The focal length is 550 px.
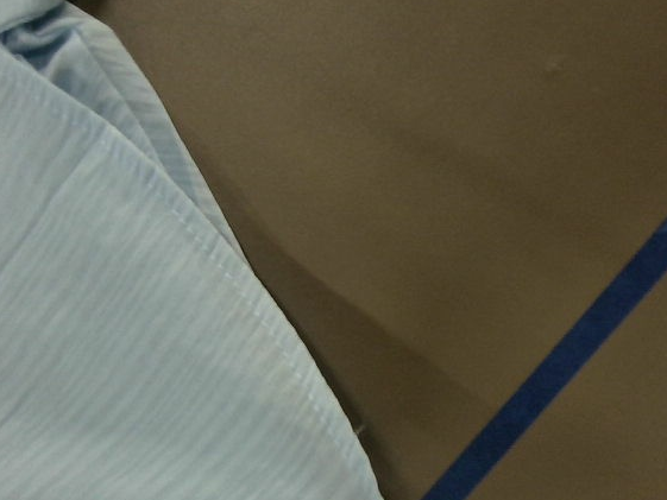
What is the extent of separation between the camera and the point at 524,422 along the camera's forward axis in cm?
16.9

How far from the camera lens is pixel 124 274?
18.2cm

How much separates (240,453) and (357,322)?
2.17 inches

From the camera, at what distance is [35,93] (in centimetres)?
18.0

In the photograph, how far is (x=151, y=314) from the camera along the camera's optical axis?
0.181 metres

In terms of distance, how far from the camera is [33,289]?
187 millimetres

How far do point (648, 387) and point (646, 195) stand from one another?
5.7 cm

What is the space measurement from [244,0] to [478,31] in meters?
0.075

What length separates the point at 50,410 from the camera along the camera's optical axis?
18.7cm

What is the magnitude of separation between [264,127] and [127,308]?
7.5 centimetres

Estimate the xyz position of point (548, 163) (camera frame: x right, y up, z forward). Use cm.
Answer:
(6.5, 2.6, 16.6)

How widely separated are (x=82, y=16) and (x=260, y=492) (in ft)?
0.538

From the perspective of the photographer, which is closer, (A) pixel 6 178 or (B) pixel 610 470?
(B) pixel 610 470

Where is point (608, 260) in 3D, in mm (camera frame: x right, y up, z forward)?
(82, -3, 164)

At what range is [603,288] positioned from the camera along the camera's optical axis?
0.164 meters

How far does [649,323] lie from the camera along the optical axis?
162mm

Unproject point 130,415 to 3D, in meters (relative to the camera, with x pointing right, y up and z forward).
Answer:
(-0.067, -0.055, 0.182)

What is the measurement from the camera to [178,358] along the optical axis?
0.588 feet

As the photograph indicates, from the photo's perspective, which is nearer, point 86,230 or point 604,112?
point 604,112

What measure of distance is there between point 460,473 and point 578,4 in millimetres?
147
